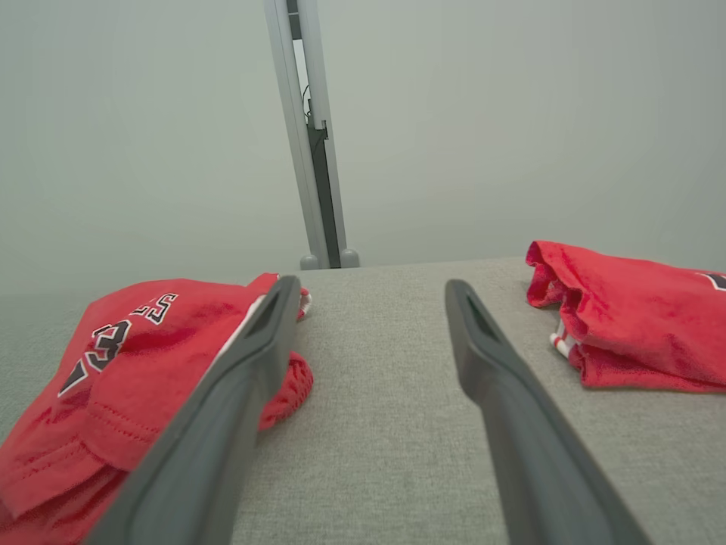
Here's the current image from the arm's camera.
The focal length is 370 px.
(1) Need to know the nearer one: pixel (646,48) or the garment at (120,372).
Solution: garment at (120,372)
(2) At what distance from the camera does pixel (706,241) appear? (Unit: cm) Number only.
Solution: 72
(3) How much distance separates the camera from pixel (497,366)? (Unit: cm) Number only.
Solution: 8
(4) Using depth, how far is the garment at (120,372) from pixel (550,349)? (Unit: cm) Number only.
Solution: 27
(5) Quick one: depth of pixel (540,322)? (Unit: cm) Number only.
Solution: 30
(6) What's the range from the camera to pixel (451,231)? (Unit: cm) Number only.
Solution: 75
